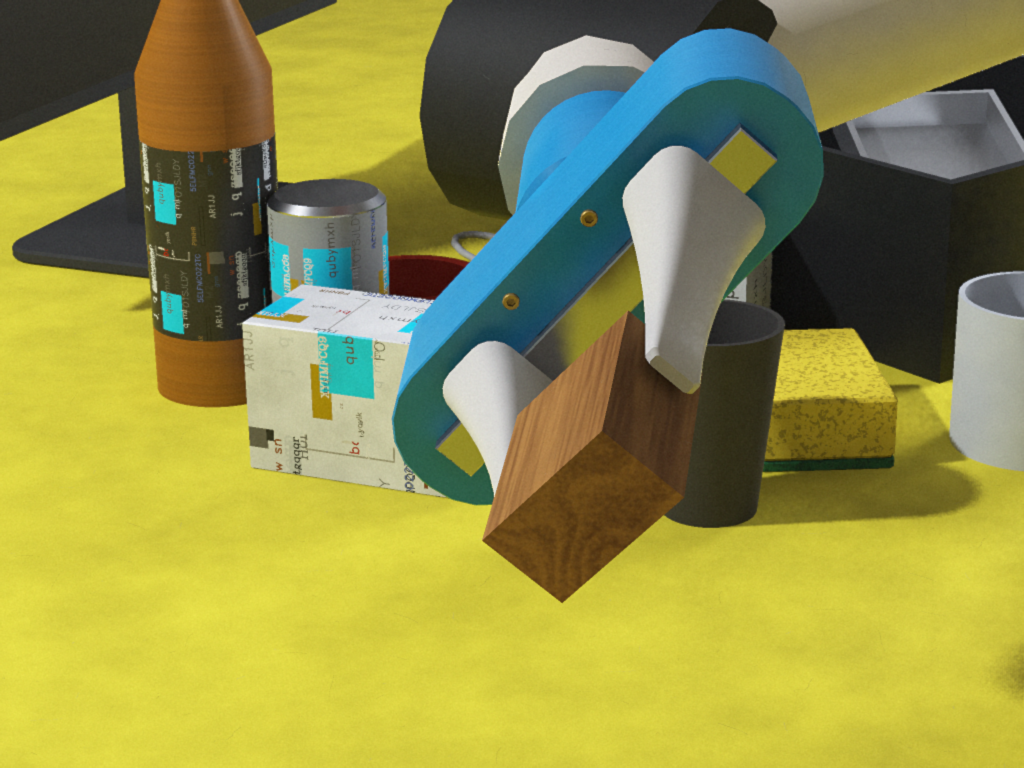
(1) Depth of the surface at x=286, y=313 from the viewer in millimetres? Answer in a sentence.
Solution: I'd say 1119 mm.
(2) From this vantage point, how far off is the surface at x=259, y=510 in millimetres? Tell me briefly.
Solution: Around 1086 mm.
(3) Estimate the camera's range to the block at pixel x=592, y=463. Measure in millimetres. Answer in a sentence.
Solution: The depth is 492 mm.
